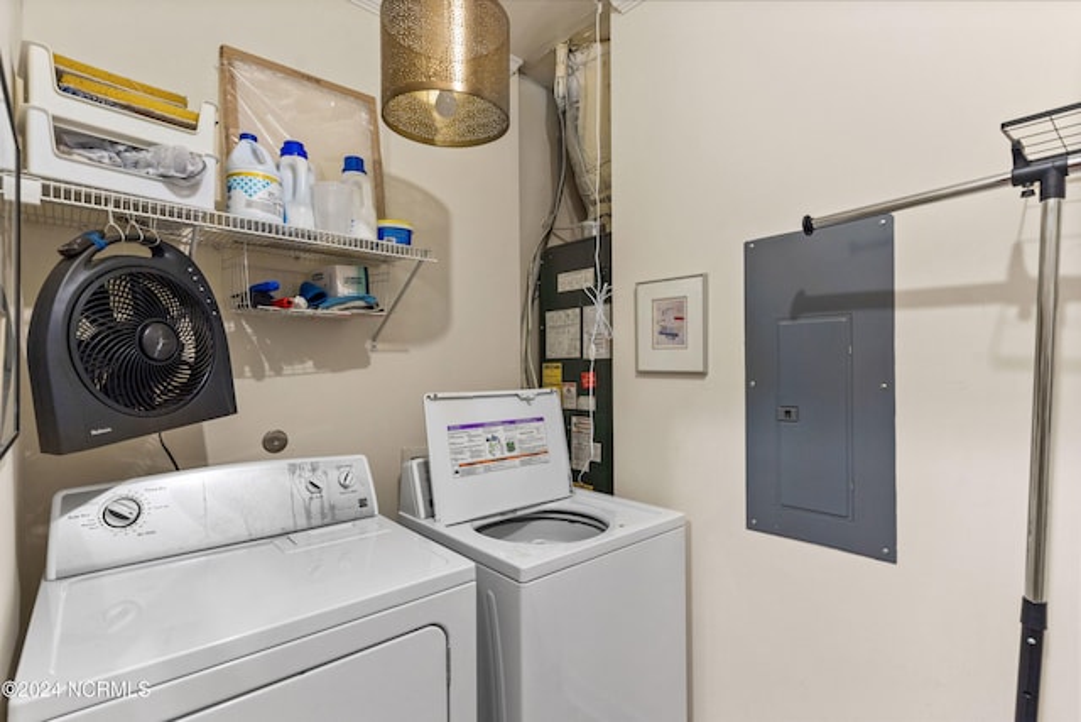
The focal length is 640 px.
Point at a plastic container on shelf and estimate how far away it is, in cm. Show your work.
Location: (100, 173)
Edges: (22, 141), (213, 202)
Apparent size = sqrt((213 - 22)^2 + (202 - 141)^2) = 201 px
True size ≈ 39.0 cm
Distance from the camera = focal length * true size / apparent size = 640 * 39.0 / 201 = 124.2 cm
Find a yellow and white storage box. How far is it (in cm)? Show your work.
Location: (114, 124)
Edges: (24, 92), (217, 169)
Apparent size = sqrt((217 - 24)^2 + (169 - 92)^2) = 208 px
True size ≈ 42.4 cm
Distance from the camera = focal length * true size / apparent size = 640 * 42.4 / 208 = 130.5 cm
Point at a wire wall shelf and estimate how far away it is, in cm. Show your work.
Location: (191, 222)
Edges: (22, 198), (434, 259)
Apparent size = sqrt((434 - 22)^2 + (259 - 198)^2) = 416 px
True size ≈ 93.8 cm
Distance from the camera = focal length * true size / apparent size = 640 * 93.8 / 416 = 144.3 cm
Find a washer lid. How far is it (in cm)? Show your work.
Location: (495, 452)
Edges: (429, 465), (564, 438)
Apparent size = sqrt((564 - 429)^2 + (465 - 438)^2) = 138 px
True size ≈ 40.0 cm
Distance from the camera = focal length * true size / apparent size = 640 * 40.0 / 138 = 185.5 cm
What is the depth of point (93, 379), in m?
1.226
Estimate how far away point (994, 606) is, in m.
1.401
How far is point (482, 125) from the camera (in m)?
1.684
